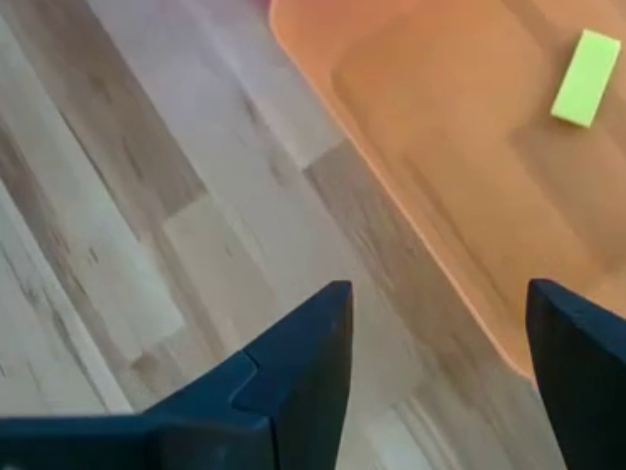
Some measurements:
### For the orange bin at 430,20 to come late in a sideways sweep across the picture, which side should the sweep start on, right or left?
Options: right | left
left

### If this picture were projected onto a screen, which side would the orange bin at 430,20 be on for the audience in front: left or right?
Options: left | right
right

